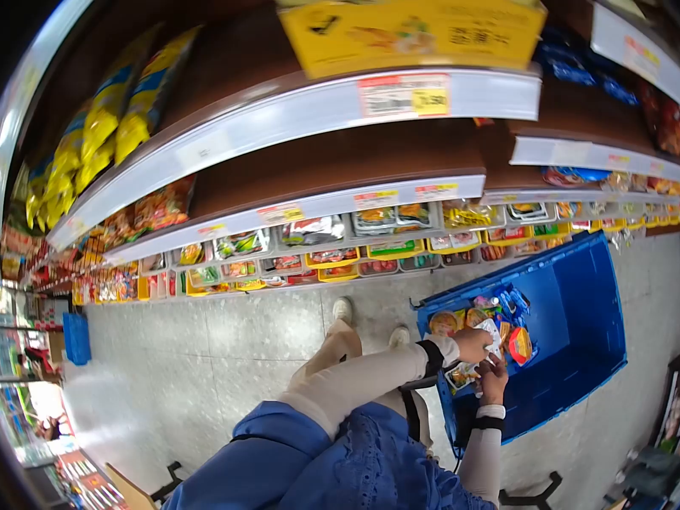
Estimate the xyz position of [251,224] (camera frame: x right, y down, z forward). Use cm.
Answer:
(-14.7, -5.1, 41.5)

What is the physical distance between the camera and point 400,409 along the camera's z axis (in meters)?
0.422

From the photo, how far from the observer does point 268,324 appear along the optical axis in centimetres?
136.0

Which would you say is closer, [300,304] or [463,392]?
[463,392]

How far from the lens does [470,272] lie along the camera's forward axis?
1.169m

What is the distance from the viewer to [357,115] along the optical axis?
0.613ft

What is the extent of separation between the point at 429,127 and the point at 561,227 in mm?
675

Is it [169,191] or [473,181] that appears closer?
[473,181]

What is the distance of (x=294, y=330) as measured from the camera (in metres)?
1.321

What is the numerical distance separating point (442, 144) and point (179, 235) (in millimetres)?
502

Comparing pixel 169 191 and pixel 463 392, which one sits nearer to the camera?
pixel 169 191

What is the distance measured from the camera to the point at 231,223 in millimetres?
414

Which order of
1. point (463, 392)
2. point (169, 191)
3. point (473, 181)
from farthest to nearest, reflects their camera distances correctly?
point (463, 392)
point (169, 191)
point (473, 181)

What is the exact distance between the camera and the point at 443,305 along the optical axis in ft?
1.650

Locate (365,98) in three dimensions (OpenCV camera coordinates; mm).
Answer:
(17, -121, 176)

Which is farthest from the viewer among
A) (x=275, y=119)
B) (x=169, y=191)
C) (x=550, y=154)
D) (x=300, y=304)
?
(x=300, y=304)

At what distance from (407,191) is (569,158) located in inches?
9.82

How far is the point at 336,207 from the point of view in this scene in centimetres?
38.8

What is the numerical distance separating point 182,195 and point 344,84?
1.210 ft

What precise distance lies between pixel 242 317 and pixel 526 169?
57.36 inches

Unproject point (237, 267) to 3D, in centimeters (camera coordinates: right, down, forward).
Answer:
(-36.4, 4.3, 87.0)

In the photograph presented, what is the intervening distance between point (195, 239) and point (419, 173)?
1.352 ft

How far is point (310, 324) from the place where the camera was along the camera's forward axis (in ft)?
4.291
